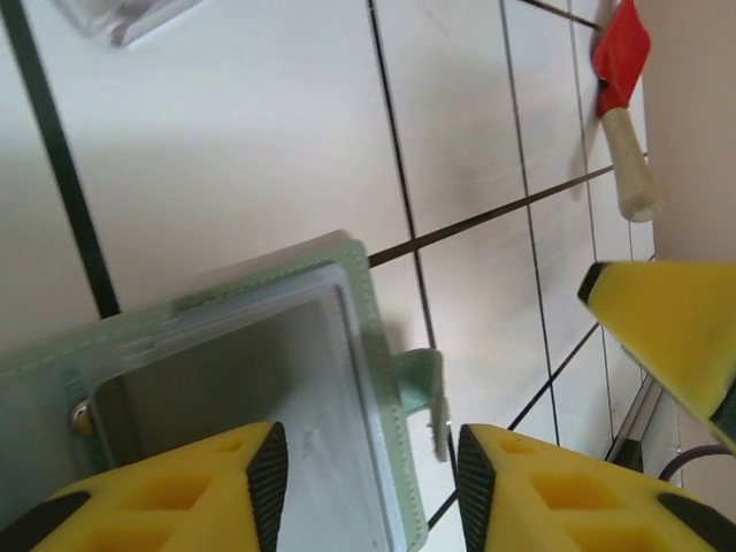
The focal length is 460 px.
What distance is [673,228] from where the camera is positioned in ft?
1.584

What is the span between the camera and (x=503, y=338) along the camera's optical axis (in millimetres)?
210

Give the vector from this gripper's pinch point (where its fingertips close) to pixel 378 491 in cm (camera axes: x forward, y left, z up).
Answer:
(5.1, -0.3, -3.4)

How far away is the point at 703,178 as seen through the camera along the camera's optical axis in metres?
0.458

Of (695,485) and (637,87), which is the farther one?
(695,485)

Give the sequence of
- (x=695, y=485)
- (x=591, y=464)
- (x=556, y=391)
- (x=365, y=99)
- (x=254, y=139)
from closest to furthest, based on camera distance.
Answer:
(x=591, y=464) < (x=254, y=139) < (x=365, y=99) < (x=556, y=391) < (x=695, y=485)

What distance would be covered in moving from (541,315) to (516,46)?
0.450ft

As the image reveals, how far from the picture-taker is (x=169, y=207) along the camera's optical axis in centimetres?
9.7

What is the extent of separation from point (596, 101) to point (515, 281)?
18.3 centimetres

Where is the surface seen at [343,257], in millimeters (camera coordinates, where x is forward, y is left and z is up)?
(135, 7, 6)

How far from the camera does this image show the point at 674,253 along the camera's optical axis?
19.28 inches

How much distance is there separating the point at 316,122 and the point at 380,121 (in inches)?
1.10

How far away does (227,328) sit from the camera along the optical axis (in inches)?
4.16

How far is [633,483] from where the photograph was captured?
2.58 inches

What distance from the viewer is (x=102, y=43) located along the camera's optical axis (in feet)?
0.287

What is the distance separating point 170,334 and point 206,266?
0.056 ft

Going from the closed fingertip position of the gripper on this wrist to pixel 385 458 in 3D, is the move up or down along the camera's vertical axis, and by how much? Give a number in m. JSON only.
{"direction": "down", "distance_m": 0.024}

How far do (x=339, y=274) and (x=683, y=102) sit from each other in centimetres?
48.4

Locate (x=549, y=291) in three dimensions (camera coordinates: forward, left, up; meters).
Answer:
(0.250, -0.101, -0.007)

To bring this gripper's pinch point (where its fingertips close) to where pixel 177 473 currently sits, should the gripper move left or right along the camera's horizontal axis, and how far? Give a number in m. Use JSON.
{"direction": "left", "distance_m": 0.031}

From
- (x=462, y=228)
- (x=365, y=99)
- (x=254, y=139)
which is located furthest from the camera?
(x=462, y=228)

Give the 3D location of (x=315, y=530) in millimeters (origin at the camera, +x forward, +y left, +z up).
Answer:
(126, 14, -70)

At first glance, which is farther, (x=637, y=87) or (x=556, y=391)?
(x=637, y=87)

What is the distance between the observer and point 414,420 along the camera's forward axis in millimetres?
159

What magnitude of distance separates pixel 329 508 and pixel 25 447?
0.262ft

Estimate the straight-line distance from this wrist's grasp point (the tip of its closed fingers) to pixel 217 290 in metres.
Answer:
0.049

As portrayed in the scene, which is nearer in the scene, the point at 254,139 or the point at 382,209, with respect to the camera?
the point at 254,139
